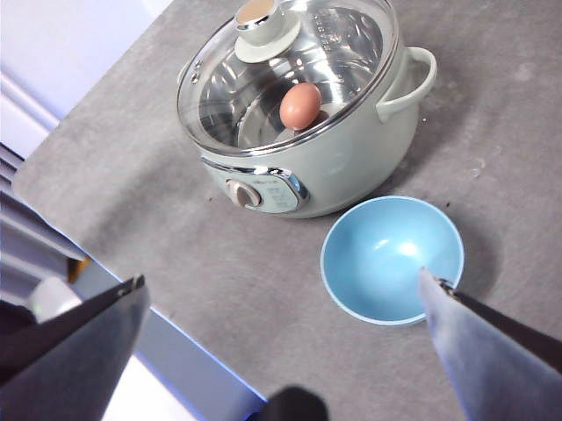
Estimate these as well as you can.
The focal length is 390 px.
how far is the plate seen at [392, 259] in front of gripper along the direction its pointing ~0.223 metres.
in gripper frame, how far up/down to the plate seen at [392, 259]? Down by 0.111 metres.
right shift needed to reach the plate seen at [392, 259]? Yes.
